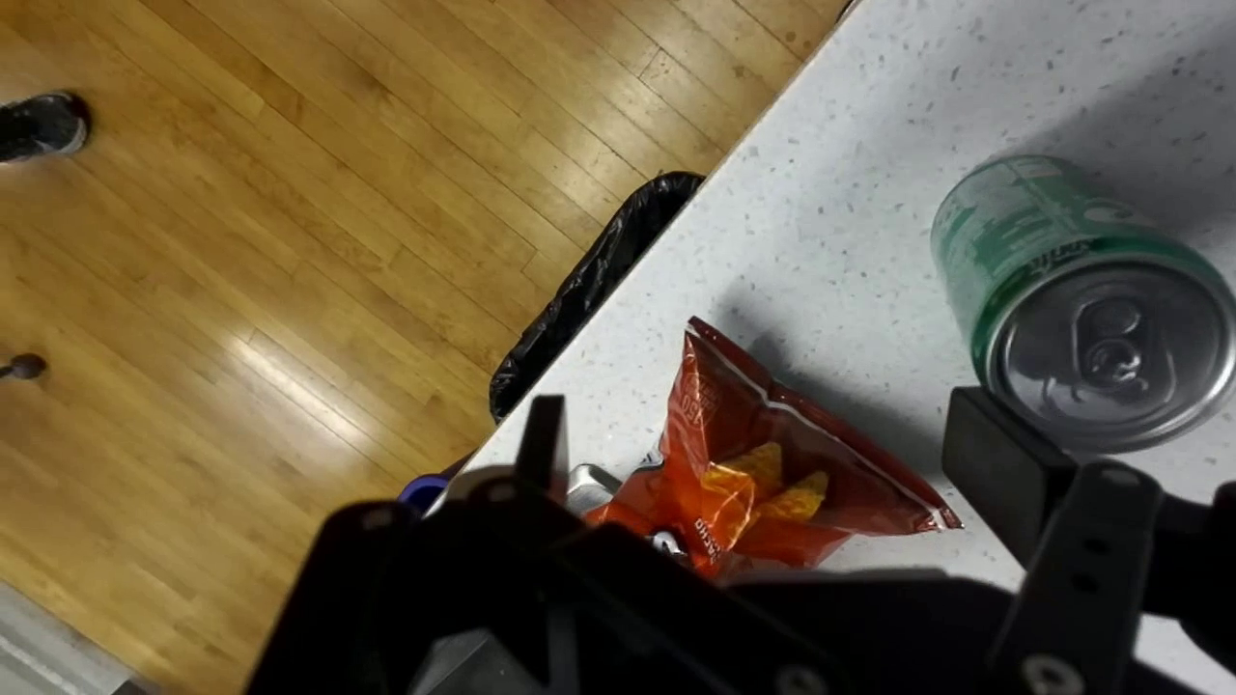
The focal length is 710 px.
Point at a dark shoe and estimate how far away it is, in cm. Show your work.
Pixel: (42, 125)
Edge pixels: (38, 95), (49, 155)
Size in the image = sqrt((49 - 38)**2 + (155 - 95)**2) = 61 px
Physical size ~ 10.1 cm
Distance = focal length * physical size / size in the image = 710 * 10.1 / 61 = 117.6 cm
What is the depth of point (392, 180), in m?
1.184
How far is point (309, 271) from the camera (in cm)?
129.9
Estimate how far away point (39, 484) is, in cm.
177.6
